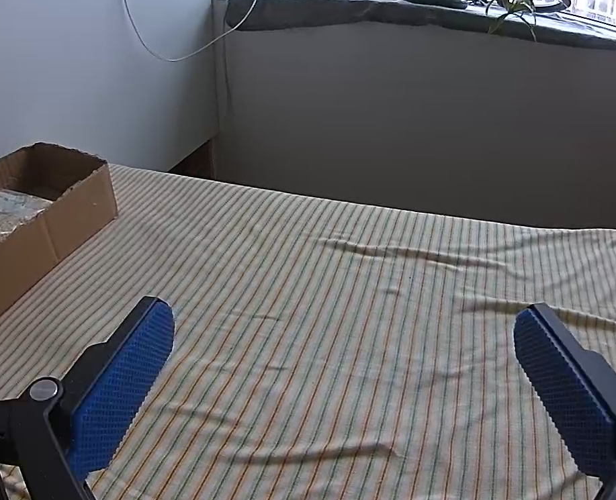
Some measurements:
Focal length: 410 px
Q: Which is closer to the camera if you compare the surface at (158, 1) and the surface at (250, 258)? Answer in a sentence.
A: Between the surface at (158, 1) and the surface at (250, 258), the one more in the foreground is the surface at (250, 258).
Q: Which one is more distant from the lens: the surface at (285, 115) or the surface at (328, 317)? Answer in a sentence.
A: Of the pair the surface at (285, 115) and the surface at (328, 317), the one farther out is the surface at (285, 115).
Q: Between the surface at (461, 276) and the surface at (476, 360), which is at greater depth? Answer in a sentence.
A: Of the surface at (461, 276) and the surface at (476, 360), the one sitting further away is the surface at (461, 276).
